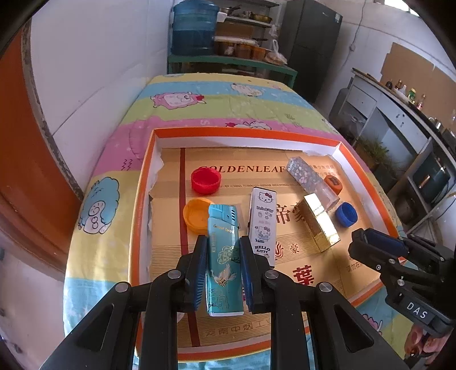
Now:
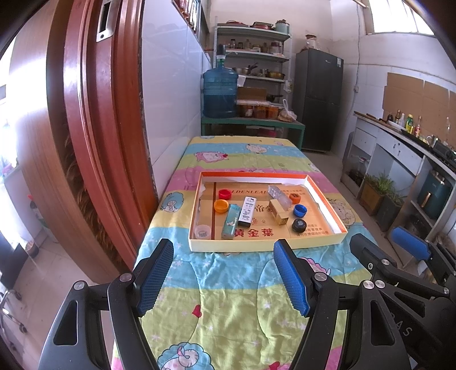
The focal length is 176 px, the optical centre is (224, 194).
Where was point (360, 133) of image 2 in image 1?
[358, 92]
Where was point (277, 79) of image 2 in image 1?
[262, 22]
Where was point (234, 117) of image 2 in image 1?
[210, 55]
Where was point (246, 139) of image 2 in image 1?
[229, 78]
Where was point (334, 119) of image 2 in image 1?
[322, 72]
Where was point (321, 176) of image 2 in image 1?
[344, 141]
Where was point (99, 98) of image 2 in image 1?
out of view
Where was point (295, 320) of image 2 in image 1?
out of view
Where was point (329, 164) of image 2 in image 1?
hidden
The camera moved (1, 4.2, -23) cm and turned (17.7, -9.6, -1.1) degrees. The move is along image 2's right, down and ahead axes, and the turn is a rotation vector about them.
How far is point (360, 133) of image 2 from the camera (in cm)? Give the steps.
In image 1: (358, 92)
Lens distortion: too large to triangulate
Depth ~ 117.5 cm
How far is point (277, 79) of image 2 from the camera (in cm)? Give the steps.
In image 1: (262, 22)
Lens distortion: too large to triangulate
Depth ~ 185.9 cm
